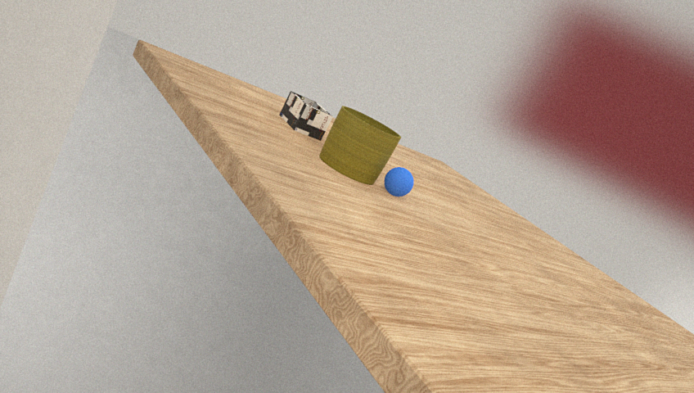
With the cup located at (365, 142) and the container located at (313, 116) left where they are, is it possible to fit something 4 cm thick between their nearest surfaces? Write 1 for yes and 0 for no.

1

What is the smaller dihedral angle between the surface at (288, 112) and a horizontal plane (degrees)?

90

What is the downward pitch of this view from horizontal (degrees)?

14

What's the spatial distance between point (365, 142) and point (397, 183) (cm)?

7

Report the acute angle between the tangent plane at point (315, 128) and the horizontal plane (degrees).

90

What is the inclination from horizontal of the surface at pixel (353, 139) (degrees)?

89

